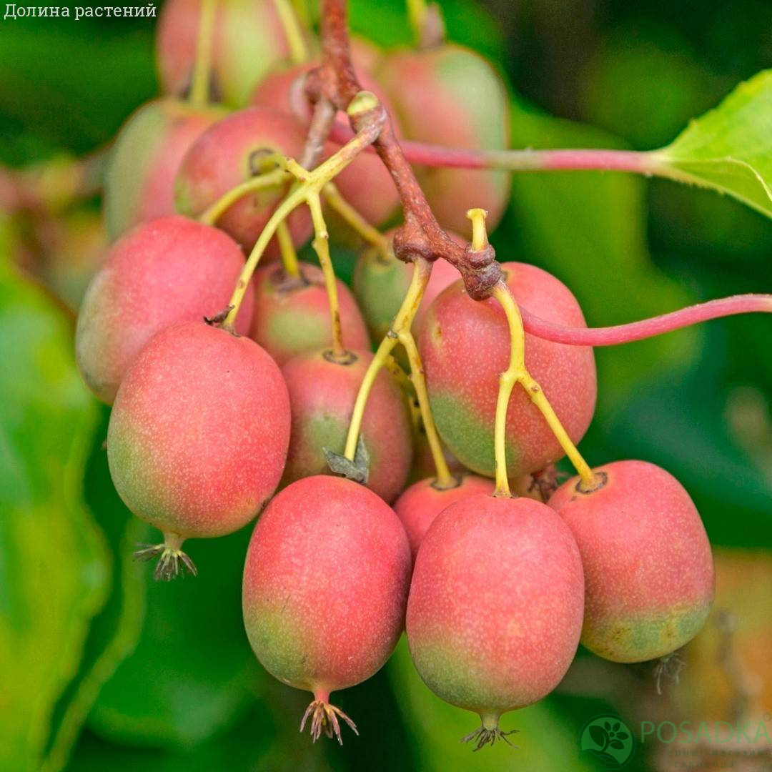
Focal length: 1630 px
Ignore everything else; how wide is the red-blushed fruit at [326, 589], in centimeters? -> It measures about 1.9 centimeters.
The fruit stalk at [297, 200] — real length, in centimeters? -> Somewhere around 3.3 centimeters.
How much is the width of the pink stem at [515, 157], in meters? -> I'd say 0.003 meters.
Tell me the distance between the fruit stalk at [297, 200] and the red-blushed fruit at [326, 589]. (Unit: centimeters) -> Somewhere around 5.0 centimeters.
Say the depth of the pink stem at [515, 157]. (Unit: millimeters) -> Estimated at 231 millimeters.
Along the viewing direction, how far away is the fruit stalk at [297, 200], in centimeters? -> Roughly 20.7 centimeters from the viewpoint.
